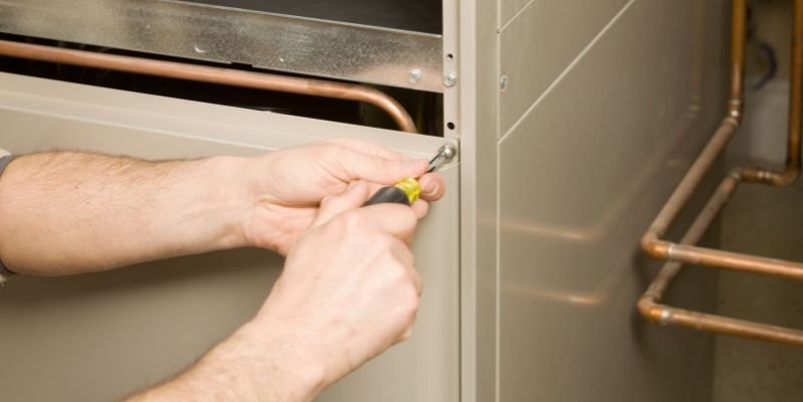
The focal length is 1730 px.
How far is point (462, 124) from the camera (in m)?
1.618
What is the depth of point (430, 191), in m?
1.604
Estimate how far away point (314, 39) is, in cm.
174.4
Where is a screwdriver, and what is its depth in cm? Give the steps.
Position in the image: (410, 183)
Opposite edges: (362, 205), (456, 149)
Apparent size = √((456 - 362)² + (205 - 149)²) = 109 px
Real size ≈ 10.0 cm
Distance = focal length × real size / apparent size = 1730 × 10.0 / 109 = 158.7 cm
